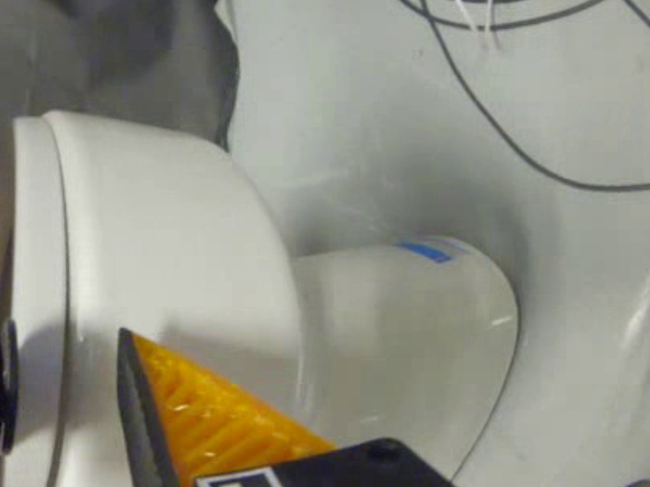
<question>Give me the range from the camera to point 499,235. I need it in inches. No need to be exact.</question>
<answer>Point 499,235 sits about 18 inches away.</answer>
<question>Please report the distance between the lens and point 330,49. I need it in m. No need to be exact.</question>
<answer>The depth is 0.60 meters.</answer>
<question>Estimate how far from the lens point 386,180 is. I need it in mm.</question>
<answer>I'd say 562 millimeters.</answer>
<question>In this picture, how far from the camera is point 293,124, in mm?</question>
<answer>I'd say 681 millimeters.</answer>
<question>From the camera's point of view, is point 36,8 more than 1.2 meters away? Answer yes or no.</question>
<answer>no</answer>
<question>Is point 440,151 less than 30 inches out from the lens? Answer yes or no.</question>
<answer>yes</answer>
